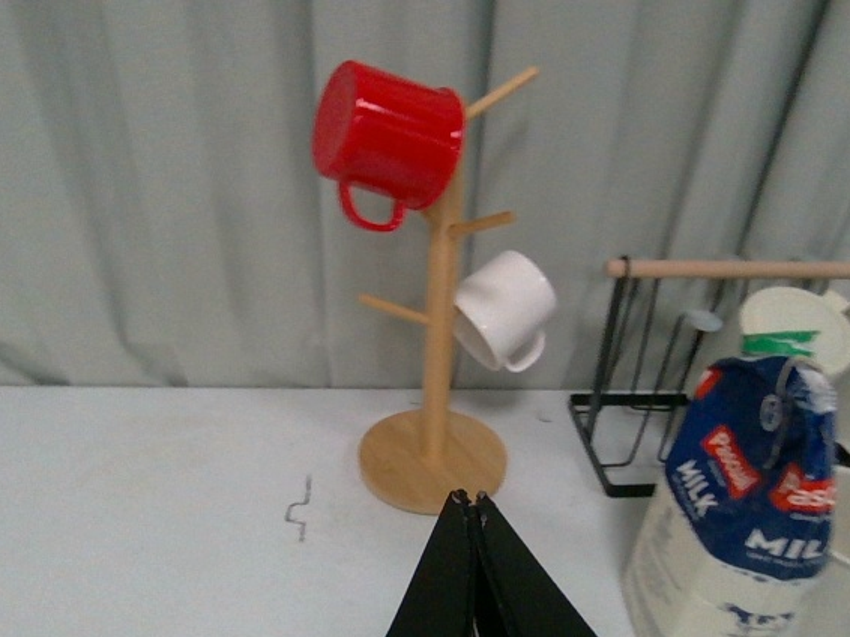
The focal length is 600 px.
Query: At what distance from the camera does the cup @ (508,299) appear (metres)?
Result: approx. 0.439 metres
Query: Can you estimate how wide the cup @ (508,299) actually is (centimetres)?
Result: approx. 8.3 centimetres
